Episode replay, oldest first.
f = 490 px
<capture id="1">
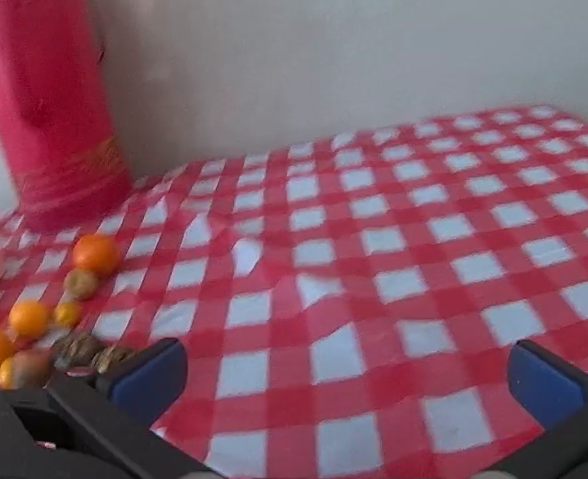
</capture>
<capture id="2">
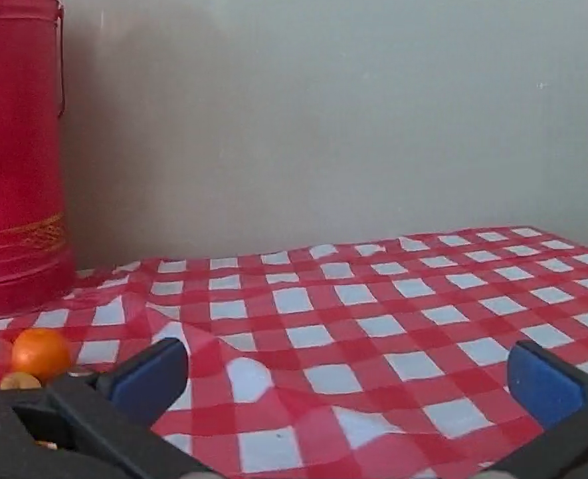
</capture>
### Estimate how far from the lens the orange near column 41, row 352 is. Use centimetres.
27.2 centimeters

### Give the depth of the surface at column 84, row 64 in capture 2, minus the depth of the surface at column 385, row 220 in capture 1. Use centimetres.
8.2 centimeters

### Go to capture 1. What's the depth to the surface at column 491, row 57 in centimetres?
58.7 centimeters

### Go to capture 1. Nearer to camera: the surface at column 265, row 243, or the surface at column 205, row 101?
The surface at column 265, row 243

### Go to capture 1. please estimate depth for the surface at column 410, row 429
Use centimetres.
21.2 centimeters

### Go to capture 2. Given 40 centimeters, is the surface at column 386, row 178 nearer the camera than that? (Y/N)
N

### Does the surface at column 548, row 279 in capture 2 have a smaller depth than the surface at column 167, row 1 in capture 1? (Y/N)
Y

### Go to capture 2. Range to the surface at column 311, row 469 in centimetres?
21.6 centimeters

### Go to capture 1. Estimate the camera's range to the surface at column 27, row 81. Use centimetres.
42.4 centimeters

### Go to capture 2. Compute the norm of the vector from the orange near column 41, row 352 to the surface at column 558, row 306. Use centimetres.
38.8 centimeters

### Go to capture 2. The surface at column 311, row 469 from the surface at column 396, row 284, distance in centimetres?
24.9 centimeters

